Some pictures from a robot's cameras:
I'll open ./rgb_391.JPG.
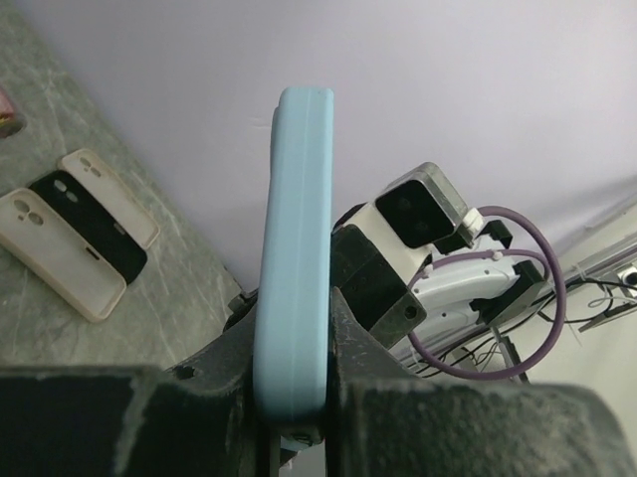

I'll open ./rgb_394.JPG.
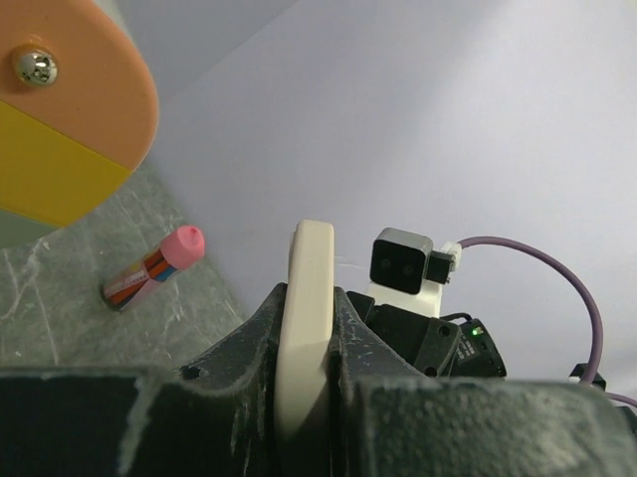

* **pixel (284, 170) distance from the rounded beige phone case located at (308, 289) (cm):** 73.6
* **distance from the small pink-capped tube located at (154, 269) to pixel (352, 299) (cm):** 27.2
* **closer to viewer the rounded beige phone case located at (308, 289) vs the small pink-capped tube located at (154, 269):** rounded beige phone case
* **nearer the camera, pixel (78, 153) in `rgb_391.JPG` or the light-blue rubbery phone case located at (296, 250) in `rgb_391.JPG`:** light-blue rubbery phone case located at (296, 250) in `rgb_391.JPG`
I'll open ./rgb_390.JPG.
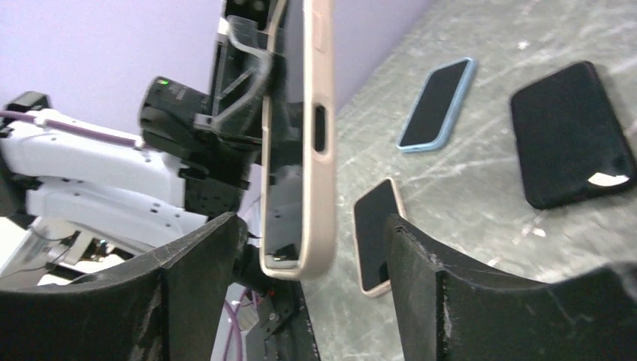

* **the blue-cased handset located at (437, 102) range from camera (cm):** 44.8
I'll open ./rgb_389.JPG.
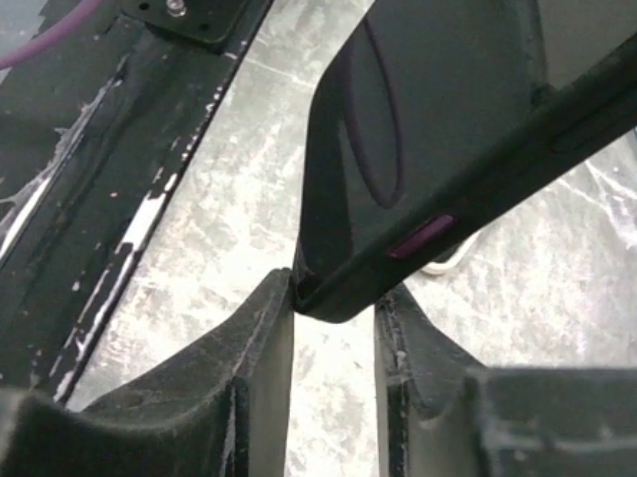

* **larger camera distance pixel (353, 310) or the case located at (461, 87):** pixel (353, 310)
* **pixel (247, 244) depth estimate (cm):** 34.6
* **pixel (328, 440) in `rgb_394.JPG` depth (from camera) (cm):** 8.8
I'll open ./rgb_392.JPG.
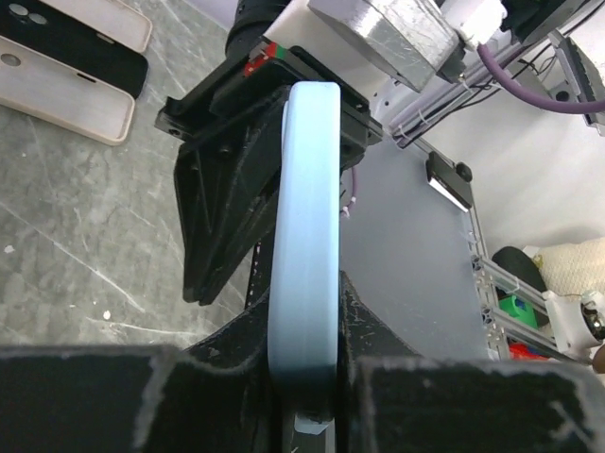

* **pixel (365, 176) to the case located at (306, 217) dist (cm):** 68.1
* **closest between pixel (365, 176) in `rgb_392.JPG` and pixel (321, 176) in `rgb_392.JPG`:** pixel (321, 176) in `rgb_392.JPG`
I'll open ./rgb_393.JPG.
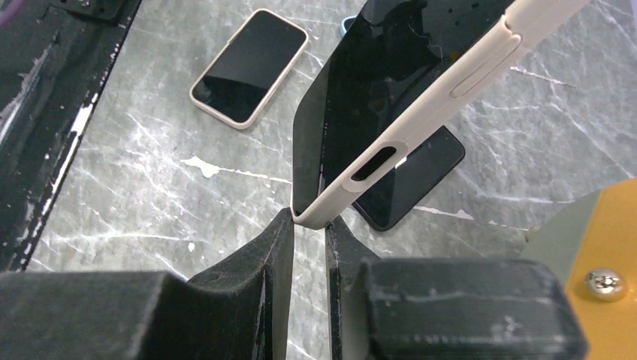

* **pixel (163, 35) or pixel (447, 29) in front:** pixel (447, 29)
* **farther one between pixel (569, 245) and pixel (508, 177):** pixel (508, 177)
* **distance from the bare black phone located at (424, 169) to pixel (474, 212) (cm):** 7.9
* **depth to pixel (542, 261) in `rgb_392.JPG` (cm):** 154.4
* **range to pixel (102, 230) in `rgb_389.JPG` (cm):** 34.3
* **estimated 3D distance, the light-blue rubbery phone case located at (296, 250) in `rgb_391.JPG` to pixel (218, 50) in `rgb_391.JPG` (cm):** 71.6
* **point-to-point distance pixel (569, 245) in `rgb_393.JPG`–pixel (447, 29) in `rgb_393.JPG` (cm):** 29.8
